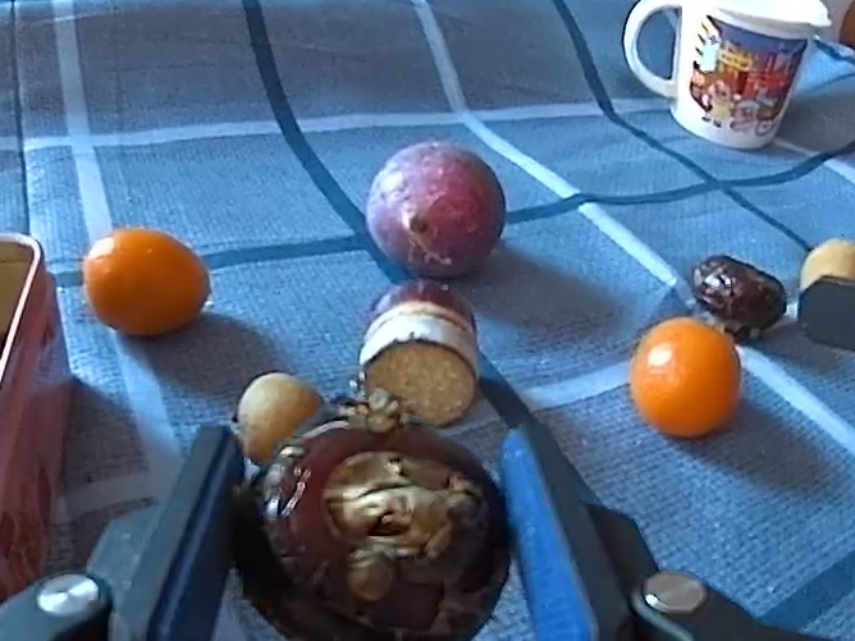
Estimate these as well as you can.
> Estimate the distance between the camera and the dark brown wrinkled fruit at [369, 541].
0.101 meters
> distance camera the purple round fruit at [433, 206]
0.277 meters
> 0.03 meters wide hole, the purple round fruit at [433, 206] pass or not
No
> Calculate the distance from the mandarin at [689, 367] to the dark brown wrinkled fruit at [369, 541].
0.155 meters
